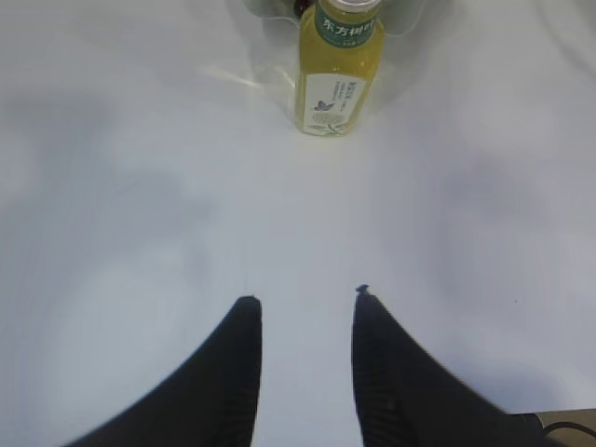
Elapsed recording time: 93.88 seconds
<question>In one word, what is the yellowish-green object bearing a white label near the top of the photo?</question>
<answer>Bottle</answer>
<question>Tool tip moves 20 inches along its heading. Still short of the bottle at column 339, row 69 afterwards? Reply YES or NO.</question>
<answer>NO</answer>
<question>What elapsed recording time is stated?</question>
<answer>The stated elapsed recording time is 93.88 seconds.</answer>
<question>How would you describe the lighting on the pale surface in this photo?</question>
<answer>Bright, with soft shadows.</answer>
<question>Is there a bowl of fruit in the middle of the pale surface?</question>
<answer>No, there is no bowl of fruit there.</answer>
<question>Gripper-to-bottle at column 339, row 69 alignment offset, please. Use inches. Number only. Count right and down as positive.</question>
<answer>(1.0, -1.9)</answer>
